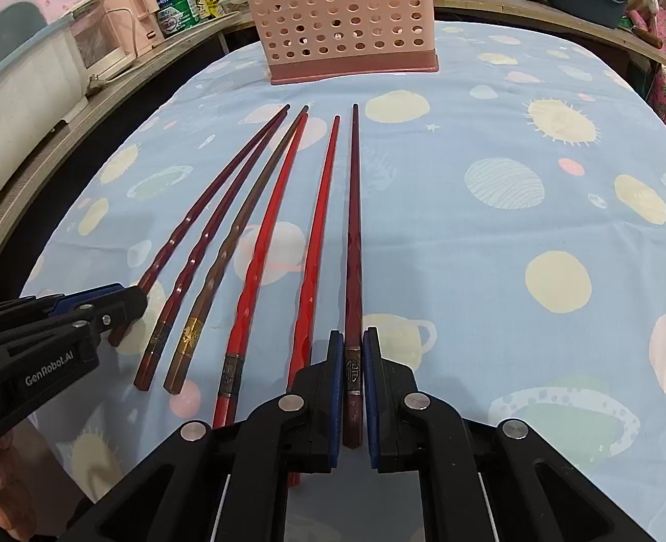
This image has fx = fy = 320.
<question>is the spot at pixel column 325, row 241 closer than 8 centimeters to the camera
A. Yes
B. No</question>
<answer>B.</answer>
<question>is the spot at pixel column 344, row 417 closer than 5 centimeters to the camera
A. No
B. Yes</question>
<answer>A.</answer>
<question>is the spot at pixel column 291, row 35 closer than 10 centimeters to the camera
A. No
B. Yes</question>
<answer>A.</answer>
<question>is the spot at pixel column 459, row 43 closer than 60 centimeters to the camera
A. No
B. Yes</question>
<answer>B.</answer>
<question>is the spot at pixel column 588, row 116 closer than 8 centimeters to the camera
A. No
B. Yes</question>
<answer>A.</answer>
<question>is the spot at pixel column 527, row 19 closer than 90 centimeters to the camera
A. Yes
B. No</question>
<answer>A.</answer>
